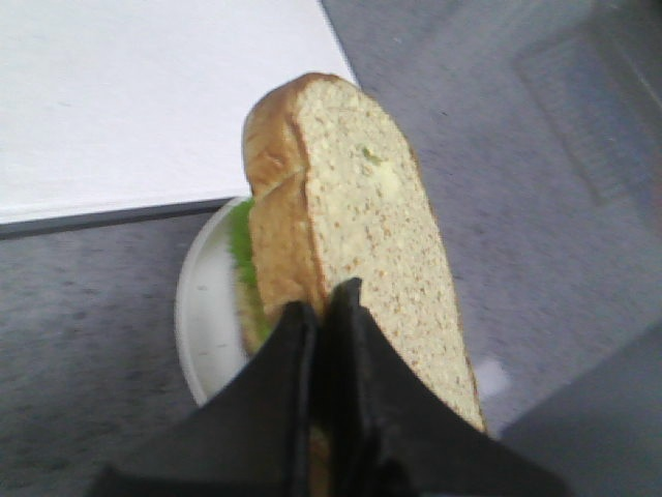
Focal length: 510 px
**How far away does the bread at <363, 206> sit from the point where this was shot?**
0.149 meters

**the depth at point <51, 427>?**
0.223 meters

**Work out which of point <498, 233> and point <407, 319> is closer to the camera.**
point <407, 319>

**Point <41, 181>: how much farther than point <399, 421>?**
0.192 meters

**Along the viewing direction, how far away is point <423, 253>?**
0.185 meters

